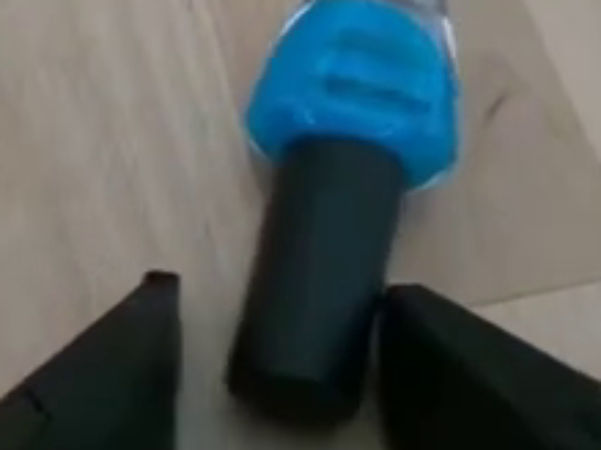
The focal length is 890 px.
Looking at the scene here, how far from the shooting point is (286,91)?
0.358 ft

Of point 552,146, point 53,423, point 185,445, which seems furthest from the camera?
point 552,146

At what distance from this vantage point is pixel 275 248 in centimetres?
10.4

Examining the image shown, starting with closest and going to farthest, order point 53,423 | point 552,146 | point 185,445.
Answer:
point 53,423
point 185,445
point 552,146

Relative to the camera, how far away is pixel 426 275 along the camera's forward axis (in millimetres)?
118

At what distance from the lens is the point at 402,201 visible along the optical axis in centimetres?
11.0

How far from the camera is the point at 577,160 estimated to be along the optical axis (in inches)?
5.02

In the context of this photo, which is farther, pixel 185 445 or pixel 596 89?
pixel 596 89

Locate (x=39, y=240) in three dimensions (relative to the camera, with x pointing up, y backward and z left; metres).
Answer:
(-0.002, -0.112, 0.034)

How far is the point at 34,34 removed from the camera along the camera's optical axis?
0.125 meters

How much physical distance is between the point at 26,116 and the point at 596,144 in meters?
0.080

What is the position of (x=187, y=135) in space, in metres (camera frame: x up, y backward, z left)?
(0.012, -0.121, 0.016)

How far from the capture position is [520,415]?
0.073 metres

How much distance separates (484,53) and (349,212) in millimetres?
43

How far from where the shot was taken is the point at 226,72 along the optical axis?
12.6 centimetres

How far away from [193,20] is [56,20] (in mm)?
20

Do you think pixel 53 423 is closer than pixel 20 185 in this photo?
Yes

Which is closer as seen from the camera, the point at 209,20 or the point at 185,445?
the point at 185,445

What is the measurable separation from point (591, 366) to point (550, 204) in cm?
2.2

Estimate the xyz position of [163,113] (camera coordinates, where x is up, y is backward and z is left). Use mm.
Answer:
(16, -122, 19)

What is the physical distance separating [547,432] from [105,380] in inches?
1.39

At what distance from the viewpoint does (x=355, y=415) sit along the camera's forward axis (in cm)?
10.8

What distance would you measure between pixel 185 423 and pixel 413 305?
1.20 inches
